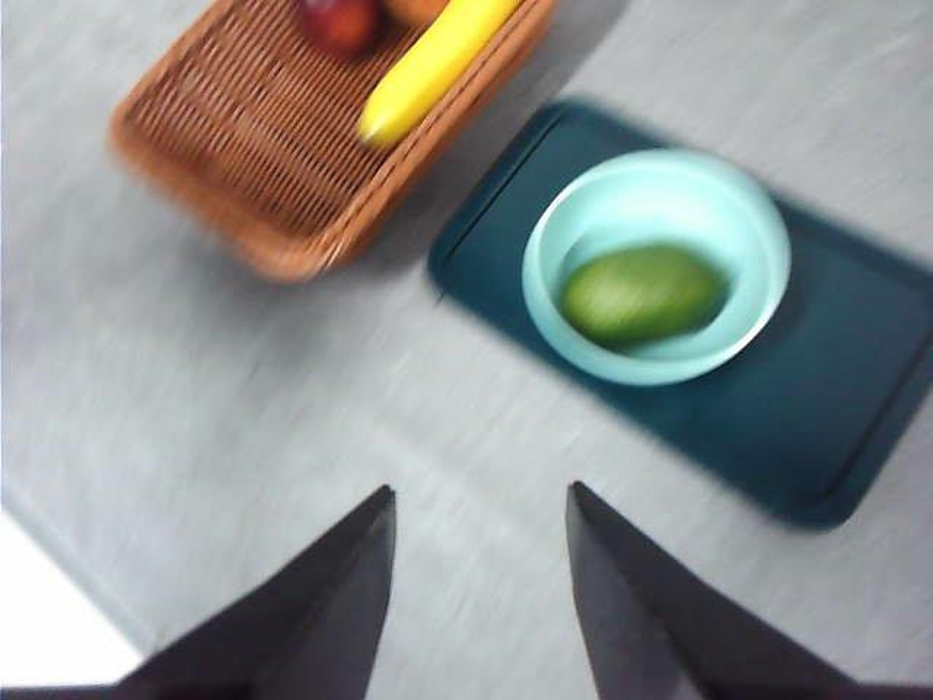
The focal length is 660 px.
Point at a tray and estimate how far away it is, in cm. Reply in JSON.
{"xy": [846, 394], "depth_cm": 33.8}
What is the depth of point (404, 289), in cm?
40.6
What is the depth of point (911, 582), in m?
0.310
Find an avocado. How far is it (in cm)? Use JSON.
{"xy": [642, 293], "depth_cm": 32.0}
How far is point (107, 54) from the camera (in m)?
0.517
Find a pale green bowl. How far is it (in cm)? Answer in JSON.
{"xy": [656, 183], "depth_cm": 34.4}
